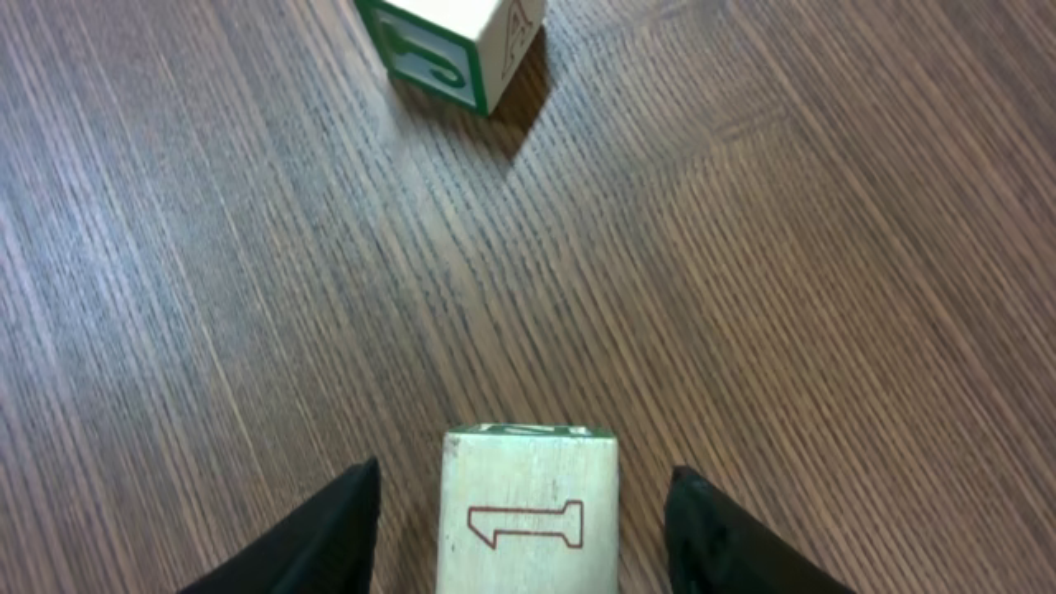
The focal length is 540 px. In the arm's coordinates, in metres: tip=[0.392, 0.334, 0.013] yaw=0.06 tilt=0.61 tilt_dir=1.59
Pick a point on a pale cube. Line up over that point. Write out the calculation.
Pale cube: at (530, 489)
Spot straight below the gripper: (522, 492)
Offset right in the image ≈ 0.001 m
Offset up in the image ≈ 0.002 m
Image right, in the arm's axes = (cos(yaw), sin(yaw)) = (cos(0.06), sin(0.06)) = (0.998, 0.060)
Image up, in the arm's axes = (-sin(yaw), cos(yaw)) = (-0.060, 0.998)
Move = offset right × image right + offset up × image up = 0.001 × (0.998, 0.060) + 0.002 × (-0.060, 0.998) = (0.001, 0.002) m
Target = tip + move = (0.392, 0.334) + (0.001, 0.002) = (0.393, 0.336) m
Length of the move = √(0.001² + 0.002²) = 0.002 m
Lined up before moving (within 0.02 m)? 0.002 < 0.02, so yes
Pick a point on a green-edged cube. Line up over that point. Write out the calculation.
Green-edged cube: at (452, 43)
Spot straight below the gripper: (522, 492)
Offset right in the image ≈ -0.014 m
Offset up in the image ≈ 0.086 m
Image right, in the arm's axes = (cos(yaw), sin(yaw)) = (cos(0.06), sin(0.06)) = (0.998, 0.060)
Image up, in the arm's axes = (-sin(yaw), cos(yaw)) = (-0.060, 0.998)
Move = offset right × image right + offset up × image up = -0.014 × (0.998, 0.060) + 0.086 × (-0.060, 0.998) = (-0.019, 0.085) m
Target = tip + move = (0.392, 0.334) + (-0.019, 0.085) = (0.373, 0.419) m
Length of the move = √((-0.019)² + 0.085²) = 0.087 m
Lined up before moving (within 0.02 m)? 0.087 ≥ 0.02, so no
